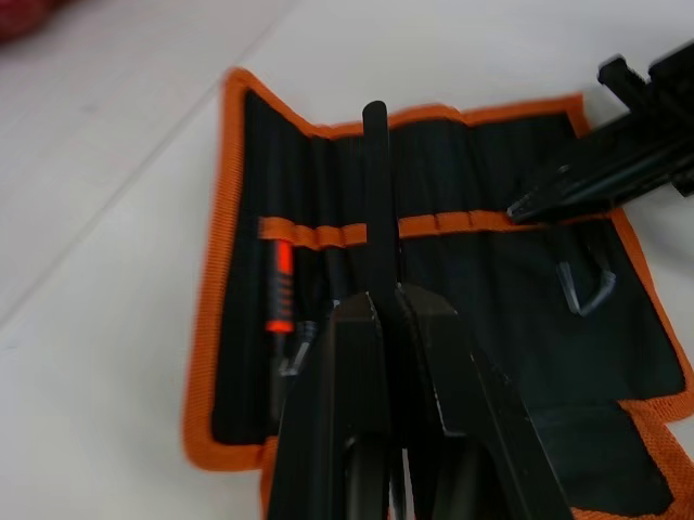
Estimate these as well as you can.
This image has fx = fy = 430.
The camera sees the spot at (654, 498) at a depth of 14.7 cm.
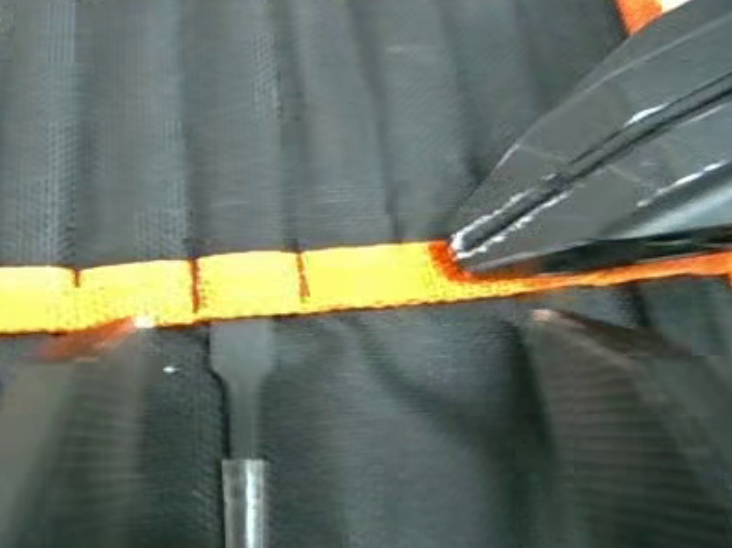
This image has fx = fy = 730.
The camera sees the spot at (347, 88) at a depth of 12.7 cm.
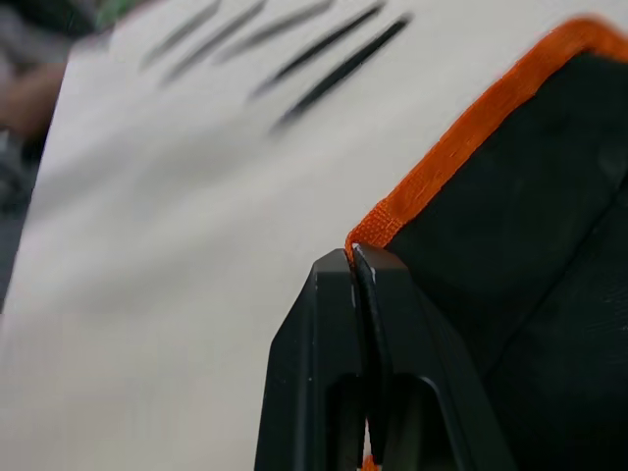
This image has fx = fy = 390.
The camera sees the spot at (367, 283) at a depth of 7.3 cm.
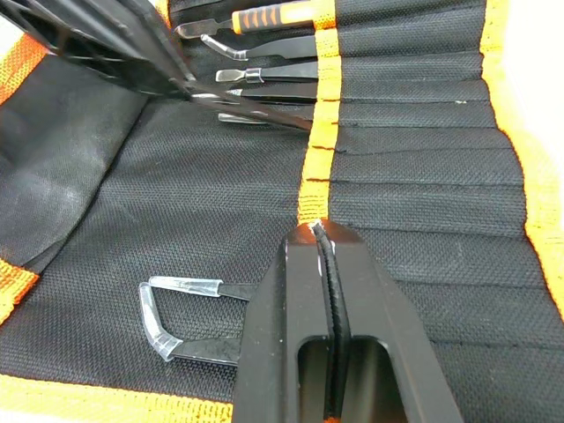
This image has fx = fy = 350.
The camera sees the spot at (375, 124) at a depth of 13.1 cm.
